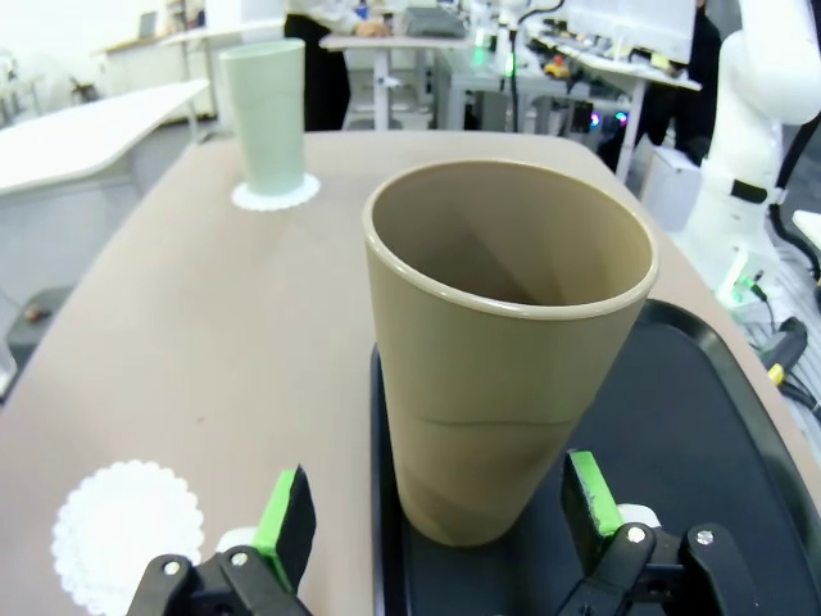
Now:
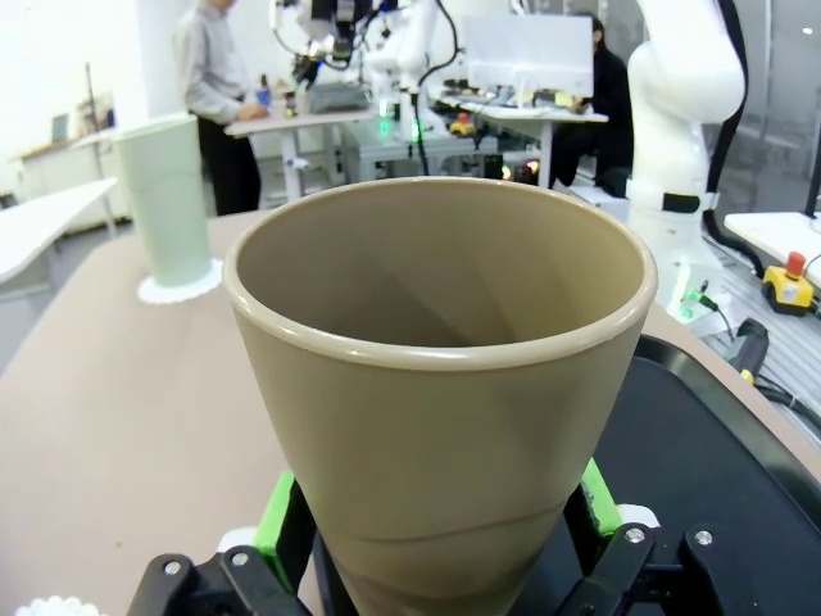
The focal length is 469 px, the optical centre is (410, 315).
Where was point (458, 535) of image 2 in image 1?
[492, 424]
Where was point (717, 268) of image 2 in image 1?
[775, 261]
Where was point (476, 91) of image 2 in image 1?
[574, 36]
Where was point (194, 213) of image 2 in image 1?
[293, 130]
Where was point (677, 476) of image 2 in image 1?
[682, 440]
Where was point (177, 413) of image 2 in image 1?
[264, 311]
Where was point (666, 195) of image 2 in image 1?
[736, 182]
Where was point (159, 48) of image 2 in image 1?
out of view
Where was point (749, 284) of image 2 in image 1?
[804, 283]
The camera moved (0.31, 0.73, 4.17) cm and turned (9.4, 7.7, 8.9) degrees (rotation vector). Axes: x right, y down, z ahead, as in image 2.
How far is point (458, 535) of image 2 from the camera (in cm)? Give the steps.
Match in image 1: (492, 424)
Lens distortion: too large to triangulate
Depth ~ 7.8 cm
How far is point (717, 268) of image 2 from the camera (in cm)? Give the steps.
Match in image 1: (775, 261)
Lens distortion: too large to triangulate
Depth ~ 59.9 cm
